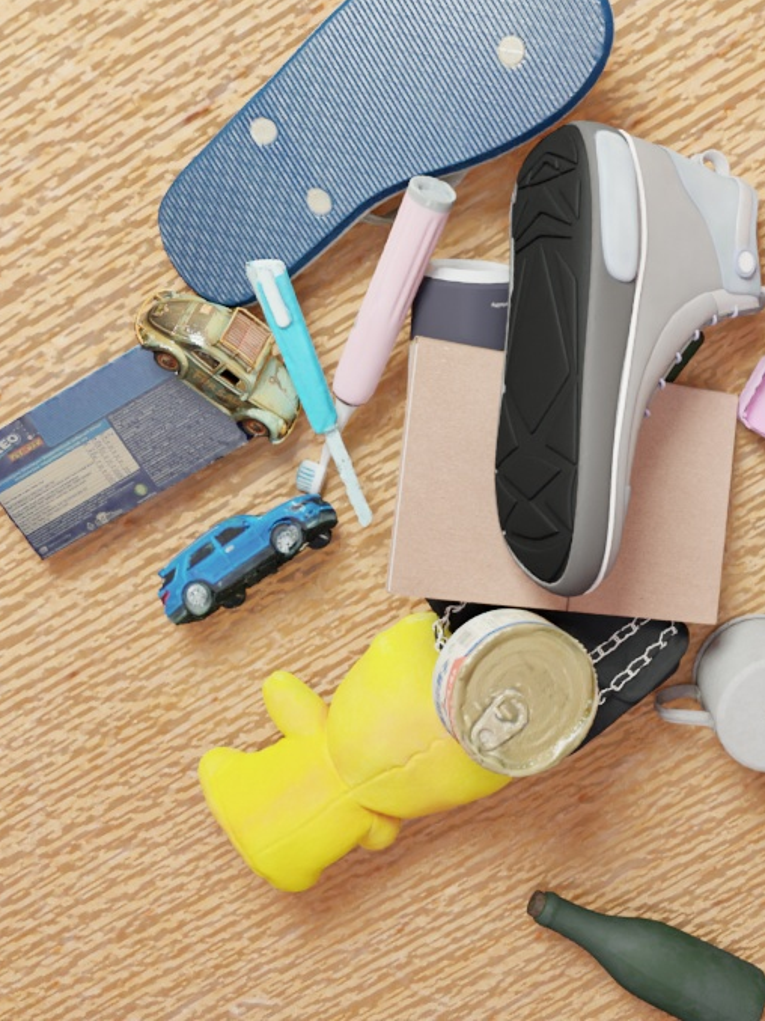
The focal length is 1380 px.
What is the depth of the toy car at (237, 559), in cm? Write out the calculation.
Opposite edges: (164, 613), (327, 502)
Actual size ≈ 12.0 cm
Size in the image = √((327 − 164)² + (613 − 502)²) = 197 px
Depth = focal length × actual size / size in the image = 1380 × 12.0 / 197 = 84.1 cm
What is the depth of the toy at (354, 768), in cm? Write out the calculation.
Opposite edges: (198, 778), (437, 656)
Actual size ≈ 16.8 cm
Size in the image = √((437 − 198)² + (778 − 656)²) = 268 px
Depth = focal length × actual size / size in the image = 1380 × 16.8 / 268 = 86.5 cm
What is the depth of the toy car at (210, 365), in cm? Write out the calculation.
Opposite edges: (153, 298), (299, 412)
Actual size ≈ 10.7 cm
Size in the image = √((299 − 153)² + (412 − 298)²) = 185 px
Depth = focal length × actual size / size in the image = 1380 × 10.7 / 185 = 79.8 cm
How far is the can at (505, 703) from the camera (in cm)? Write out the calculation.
Opposite edges: (515, 609), (515, 777)
Actual size ≈ 9.4 cm
Size in the image = 777 − 609 = 168 px
Depth = focal length × actual size / size in the image = 1380 × 9.4 / 168 = 77.2 cm
